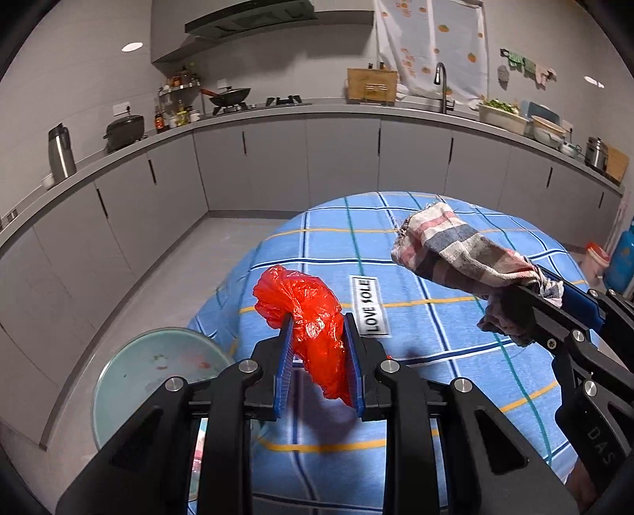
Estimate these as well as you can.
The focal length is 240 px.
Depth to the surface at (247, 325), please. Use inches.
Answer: The surface at (247, 325) appears at a camera distance of 10.1in.
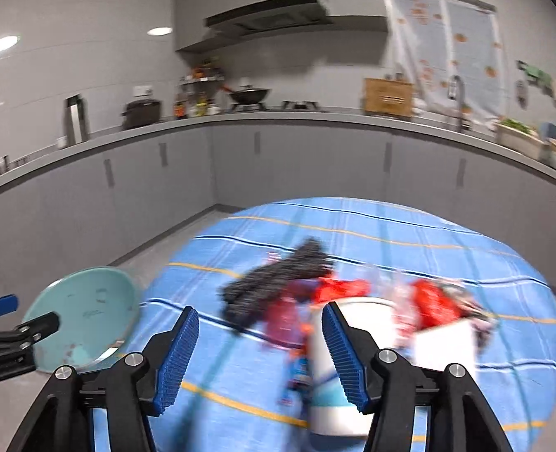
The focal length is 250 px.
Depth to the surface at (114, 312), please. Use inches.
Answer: The surface at (114, 312) appears at a camera distance of 14.4in.
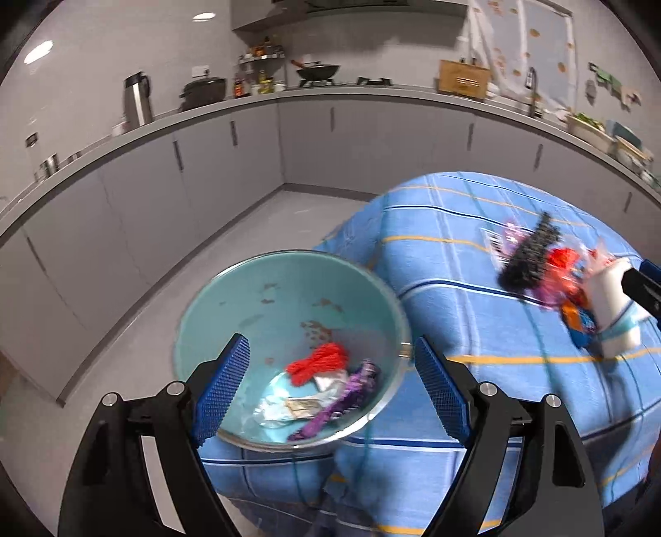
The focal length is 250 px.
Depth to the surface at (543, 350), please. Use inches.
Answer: The surface at (543, 350) appears at a camera distance of 6.0in.
